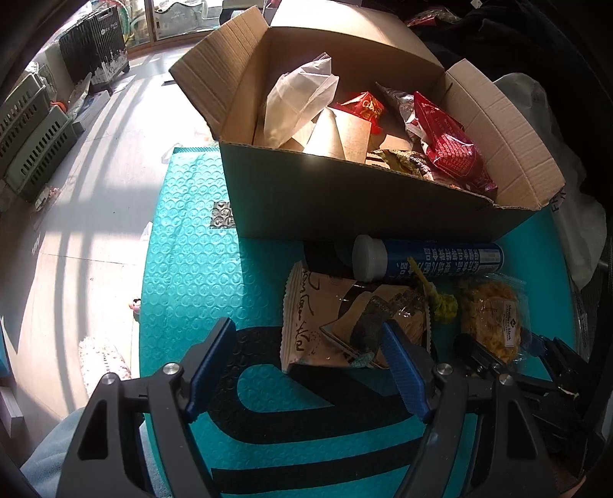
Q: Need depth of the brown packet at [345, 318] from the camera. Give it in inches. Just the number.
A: 5.2
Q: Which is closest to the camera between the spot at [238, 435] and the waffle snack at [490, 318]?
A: spot at [238, 435]
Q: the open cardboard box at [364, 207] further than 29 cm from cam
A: No
